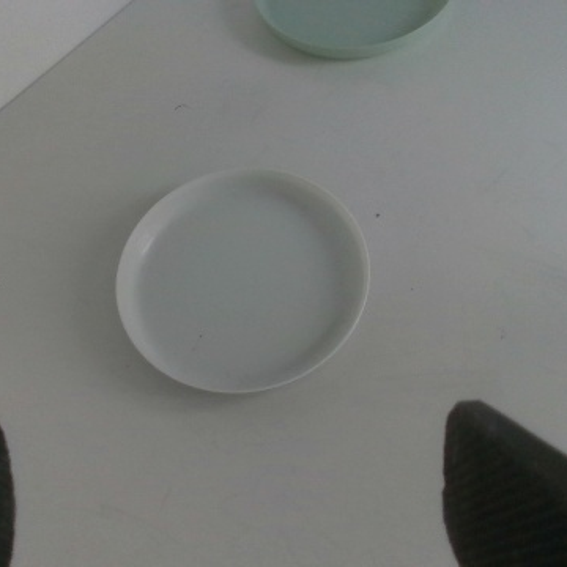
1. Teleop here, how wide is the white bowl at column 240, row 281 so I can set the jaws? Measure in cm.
around 19.0 cm
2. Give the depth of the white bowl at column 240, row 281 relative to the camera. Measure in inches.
around 21.6 in
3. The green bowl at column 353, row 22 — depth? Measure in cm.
around 67.8 cm
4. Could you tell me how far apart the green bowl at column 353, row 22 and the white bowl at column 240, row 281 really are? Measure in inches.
around 11.8 in
